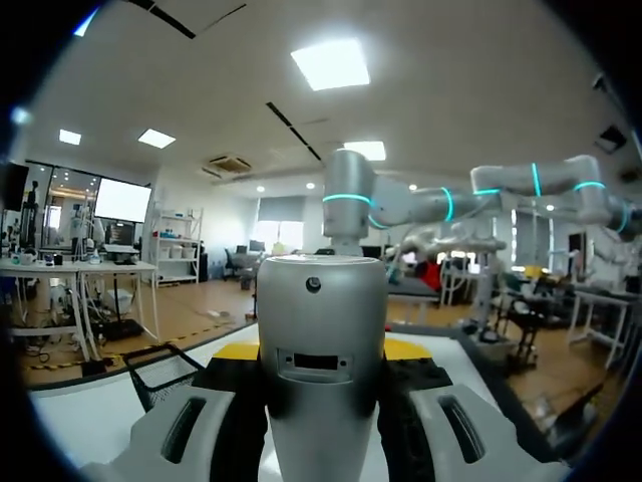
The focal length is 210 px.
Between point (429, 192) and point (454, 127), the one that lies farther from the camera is point (454, 127).
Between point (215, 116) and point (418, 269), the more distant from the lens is point (418, 269).
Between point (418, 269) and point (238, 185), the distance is 15.4 feet.
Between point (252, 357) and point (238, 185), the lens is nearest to point (252, 357).
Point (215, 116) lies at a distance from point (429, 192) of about 9.4 feet.
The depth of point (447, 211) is 1.7 feet.
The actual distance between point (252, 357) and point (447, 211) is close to 1.9 feet.
